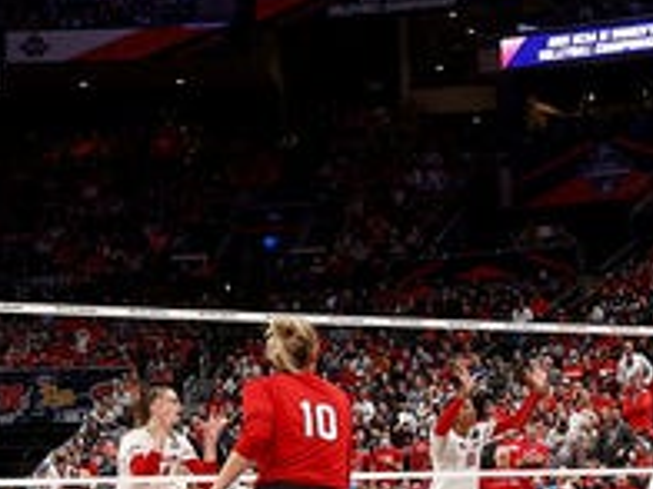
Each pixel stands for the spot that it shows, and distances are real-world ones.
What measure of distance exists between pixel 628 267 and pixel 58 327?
13466mm

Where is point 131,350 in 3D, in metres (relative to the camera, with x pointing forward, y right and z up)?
(42.58, -4.43, -2.44)

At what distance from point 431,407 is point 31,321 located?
1457cm

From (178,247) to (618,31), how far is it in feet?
41.8

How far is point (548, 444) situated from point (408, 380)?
9604mm

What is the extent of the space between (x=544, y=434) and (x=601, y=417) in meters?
1.26

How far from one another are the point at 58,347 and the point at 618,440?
2087cm

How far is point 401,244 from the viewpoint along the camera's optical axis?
46.3m

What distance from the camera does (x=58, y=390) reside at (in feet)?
131

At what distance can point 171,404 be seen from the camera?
13.6 m

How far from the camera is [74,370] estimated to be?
40470 millimetres

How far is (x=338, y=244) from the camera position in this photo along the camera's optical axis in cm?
4703

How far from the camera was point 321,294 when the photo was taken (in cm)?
4581

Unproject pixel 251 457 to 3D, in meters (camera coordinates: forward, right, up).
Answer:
(7.65, -0.31, -0.88)

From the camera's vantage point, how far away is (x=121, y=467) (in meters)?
13.9

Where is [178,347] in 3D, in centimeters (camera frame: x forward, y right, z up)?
(4326, -343, -240)

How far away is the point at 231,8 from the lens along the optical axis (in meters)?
48.5

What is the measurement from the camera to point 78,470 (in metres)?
31.4
